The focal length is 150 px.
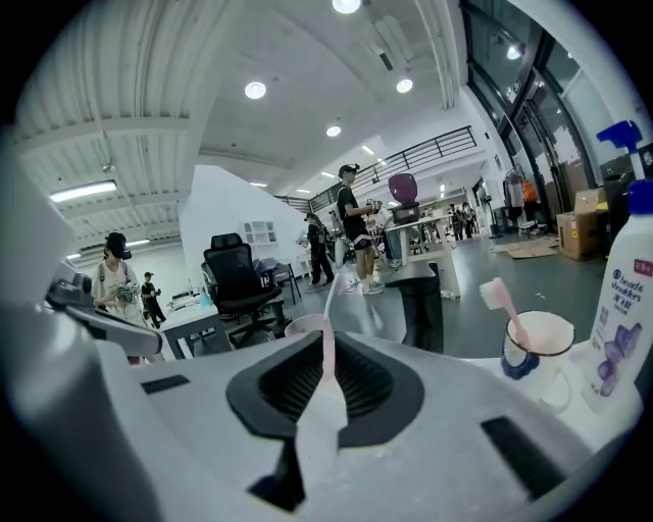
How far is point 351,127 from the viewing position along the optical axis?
533.1 centimetres

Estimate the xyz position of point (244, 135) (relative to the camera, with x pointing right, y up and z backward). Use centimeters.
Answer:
(-320.8, 456.6, -448.2)

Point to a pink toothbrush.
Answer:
(509,306)

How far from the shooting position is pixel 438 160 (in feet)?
12.707

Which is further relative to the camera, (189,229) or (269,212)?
(269,212)

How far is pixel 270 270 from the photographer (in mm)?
1519

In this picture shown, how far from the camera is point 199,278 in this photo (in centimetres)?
224.9

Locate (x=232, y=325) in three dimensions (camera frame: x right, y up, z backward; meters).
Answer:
(-1.262, -0.920, -1.700)

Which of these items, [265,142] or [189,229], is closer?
[189,229]

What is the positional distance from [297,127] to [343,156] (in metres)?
2.521

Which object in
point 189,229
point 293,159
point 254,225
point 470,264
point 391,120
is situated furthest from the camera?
point 293,159

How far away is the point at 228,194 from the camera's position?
3356 mm

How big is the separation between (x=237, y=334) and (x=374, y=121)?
777.7cm

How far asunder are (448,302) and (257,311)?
1739mm

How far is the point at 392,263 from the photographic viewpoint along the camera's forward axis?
3086 millimetres

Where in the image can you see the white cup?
(539, 342)

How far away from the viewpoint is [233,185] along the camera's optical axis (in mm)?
3523

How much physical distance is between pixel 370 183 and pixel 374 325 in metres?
6.222

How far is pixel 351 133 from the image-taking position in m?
5.582
